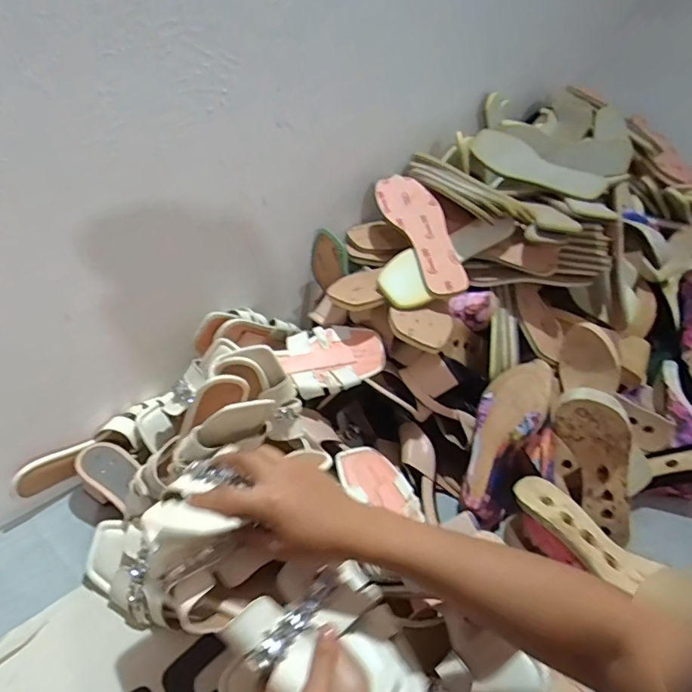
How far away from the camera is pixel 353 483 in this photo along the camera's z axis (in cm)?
63.2

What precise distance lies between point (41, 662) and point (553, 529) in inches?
22.68

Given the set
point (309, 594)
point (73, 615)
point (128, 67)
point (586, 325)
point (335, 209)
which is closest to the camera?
point (309, 594)

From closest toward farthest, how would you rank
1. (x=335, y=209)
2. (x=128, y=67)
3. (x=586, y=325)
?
(x=128, y=67) → (x=586, y=325) → (x=335, y=209)

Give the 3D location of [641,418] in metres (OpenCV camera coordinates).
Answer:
(0.446, 0.109, 0.736)

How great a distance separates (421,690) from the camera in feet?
1.25

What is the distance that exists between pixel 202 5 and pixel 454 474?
2.154ft

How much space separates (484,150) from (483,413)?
1.670 ft

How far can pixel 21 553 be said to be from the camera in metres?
0.59

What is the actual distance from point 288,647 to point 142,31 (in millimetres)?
547

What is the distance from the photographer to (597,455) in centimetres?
64.9

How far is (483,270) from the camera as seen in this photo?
0.77m

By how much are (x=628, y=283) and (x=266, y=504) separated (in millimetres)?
729

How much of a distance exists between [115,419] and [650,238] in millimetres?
918

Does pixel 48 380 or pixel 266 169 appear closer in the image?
pixel 48 380

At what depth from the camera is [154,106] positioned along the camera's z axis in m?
0.49

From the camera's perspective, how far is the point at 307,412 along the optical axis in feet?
2.18

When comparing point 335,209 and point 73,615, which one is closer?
point 73,615

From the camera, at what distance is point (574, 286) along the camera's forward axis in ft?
2.66

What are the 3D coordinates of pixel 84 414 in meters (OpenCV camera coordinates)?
(-0.332, 0.087, 0.619)

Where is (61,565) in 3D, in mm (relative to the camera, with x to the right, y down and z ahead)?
(-341, 263, 584)

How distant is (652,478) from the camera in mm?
721

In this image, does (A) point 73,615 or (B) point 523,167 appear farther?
(B) point 523,167
